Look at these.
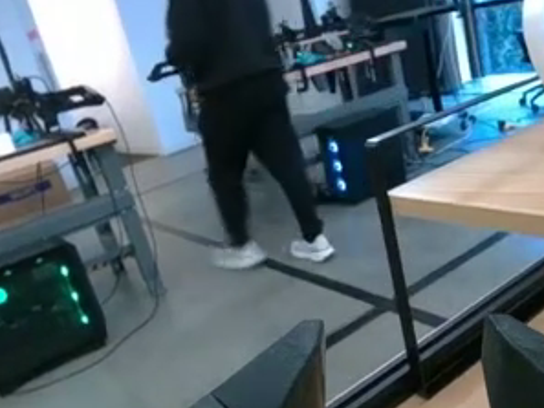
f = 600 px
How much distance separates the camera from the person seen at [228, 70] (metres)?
2.50
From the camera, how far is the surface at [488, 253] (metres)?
2.46
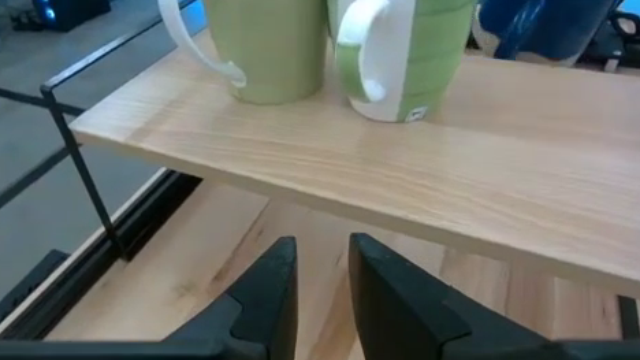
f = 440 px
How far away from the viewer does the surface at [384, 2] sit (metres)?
0.23
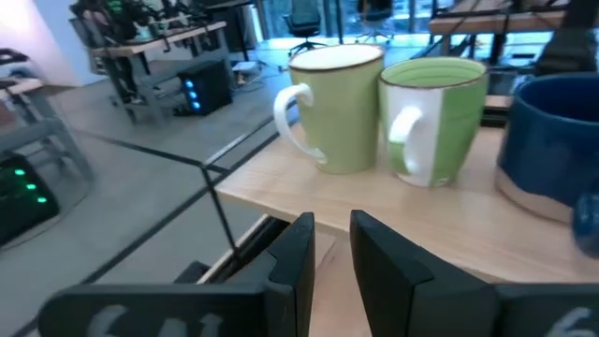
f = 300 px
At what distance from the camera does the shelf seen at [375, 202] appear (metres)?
0.28
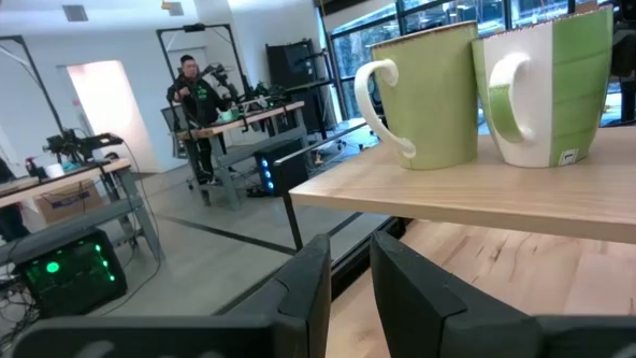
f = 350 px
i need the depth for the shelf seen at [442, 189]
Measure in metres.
0.27
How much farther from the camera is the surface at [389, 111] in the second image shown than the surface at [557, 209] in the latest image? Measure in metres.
0.08
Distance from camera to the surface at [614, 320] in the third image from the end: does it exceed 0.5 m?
no
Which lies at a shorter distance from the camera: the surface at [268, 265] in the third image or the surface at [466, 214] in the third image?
surface at [268, 265] in the third image
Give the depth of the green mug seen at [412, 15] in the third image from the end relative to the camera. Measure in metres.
0.23
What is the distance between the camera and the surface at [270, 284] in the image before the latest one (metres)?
0.06
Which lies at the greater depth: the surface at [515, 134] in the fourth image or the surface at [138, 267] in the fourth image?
surface at [138, 267] in the fourth image
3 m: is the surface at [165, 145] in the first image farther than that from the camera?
yes
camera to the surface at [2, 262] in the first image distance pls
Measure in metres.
2.46
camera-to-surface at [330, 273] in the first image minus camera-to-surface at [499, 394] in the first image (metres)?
2.66
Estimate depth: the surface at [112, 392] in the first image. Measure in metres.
2.23
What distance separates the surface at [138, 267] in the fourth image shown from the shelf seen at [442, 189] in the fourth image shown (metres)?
2.98
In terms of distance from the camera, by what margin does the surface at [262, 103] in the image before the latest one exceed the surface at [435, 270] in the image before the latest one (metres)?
3.41
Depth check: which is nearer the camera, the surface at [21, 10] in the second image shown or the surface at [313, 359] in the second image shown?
surface at [313, 359] in the second image shown
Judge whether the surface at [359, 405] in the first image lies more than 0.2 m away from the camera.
yes
